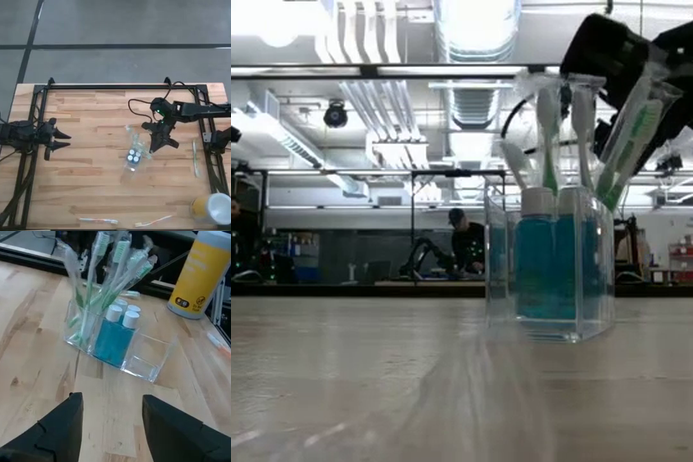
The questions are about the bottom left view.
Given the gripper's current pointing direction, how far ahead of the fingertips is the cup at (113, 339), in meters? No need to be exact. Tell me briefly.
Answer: 0.23 m in the pointing direction.
